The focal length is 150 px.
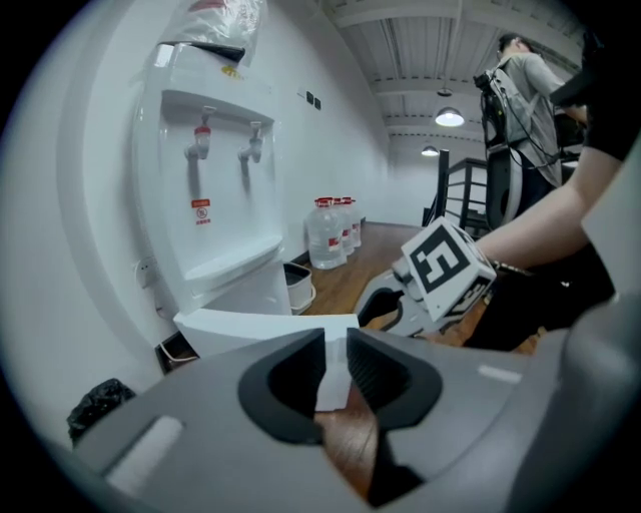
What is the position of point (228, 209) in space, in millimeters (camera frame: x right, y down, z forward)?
(-187, -88, 261)

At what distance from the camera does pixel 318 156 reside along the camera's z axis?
1105mm

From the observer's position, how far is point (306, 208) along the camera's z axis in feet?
3.603

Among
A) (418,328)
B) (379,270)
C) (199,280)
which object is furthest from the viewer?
(379,270)

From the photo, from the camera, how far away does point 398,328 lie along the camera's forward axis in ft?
0.533

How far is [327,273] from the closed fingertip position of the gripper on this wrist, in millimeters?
935

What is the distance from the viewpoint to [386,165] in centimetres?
342.6

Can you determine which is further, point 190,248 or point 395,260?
point 395,260

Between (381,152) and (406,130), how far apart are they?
1.558m

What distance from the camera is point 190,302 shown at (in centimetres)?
18.9

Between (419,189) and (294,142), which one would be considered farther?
(419,189)

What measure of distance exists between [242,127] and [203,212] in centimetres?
19.5

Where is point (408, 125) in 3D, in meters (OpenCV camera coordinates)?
(2.161, -3.321, 2.860)

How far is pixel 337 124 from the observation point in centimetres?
122.9

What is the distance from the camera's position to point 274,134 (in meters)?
0.286

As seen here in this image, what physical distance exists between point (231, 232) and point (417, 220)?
4.681 meters

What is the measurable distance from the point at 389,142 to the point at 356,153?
302.5cm

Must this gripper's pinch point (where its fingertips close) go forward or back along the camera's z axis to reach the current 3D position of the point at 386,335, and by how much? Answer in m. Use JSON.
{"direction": "back", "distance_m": 0.020}

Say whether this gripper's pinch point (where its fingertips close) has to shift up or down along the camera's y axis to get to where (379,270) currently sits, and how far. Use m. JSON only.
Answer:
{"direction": "down", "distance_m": 0.062}

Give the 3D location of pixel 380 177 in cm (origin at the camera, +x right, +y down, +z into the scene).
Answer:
(121.8, -167.3, 295.6)

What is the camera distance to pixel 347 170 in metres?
1.579

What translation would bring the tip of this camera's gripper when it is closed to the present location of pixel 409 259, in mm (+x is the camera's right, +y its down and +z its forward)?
(89, -49, 48)

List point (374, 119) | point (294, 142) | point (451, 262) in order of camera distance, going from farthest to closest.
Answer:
1. point (374, 119)
2. point (294, 142)
3. point (451, 262)

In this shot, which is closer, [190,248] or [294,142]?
[190,248]

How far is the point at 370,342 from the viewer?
82mm

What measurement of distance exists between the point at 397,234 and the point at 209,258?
206.9 cm
